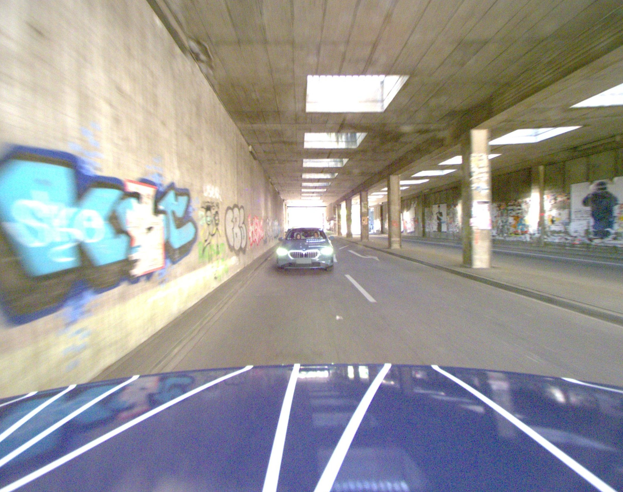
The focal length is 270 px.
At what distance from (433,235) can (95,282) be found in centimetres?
2926

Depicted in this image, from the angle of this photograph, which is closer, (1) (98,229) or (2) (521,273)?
(1) (98,229)

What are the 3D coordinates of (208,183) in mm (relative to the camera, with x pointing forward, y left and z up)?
(6005, 2399, 1458)

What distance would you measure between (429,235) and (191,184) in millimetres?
28026

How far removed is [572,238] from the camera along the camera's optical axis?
1400 cm

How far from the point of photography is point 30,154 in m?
1.97

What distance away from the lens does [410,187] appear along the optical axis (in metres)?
25.5

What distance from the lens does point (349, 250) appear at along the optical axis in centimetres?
1698

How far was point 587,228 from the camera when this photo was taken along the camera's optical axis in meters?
13.3

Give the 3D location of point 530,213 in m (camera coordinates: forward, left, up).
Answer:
(16.29, -12.64, 1.95)

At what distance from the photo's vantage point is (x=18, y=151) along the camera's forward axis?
187cm

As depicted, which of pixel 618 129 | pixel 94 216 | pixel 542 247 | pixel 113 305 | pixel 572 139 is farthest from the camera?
pixel 542 247

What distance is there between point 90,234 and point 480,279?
814cm

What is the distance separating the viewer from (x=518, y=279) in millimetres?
7123

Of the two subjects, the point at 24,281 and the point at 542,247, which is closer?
the point at 24,281

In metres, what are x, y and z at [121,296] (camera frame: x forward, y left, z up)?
(3.07, 2.25, -0.59)

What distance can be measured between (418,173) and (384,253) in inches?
278

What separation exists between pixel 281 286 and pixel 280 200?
22484 millimetres

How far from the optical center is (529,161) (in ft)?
51.8

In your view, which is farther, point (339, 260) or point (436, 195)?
point (436, 195)

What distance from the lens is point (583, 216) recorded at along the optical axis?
1337 centimetres

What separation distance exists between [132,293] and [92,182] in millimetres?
1412

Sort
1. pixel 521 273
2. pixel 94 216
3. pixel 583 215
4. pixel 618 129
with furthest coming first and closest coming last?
pixel 583 215 → pixel 618 129 → pixel 521 273 → pixel 94 216
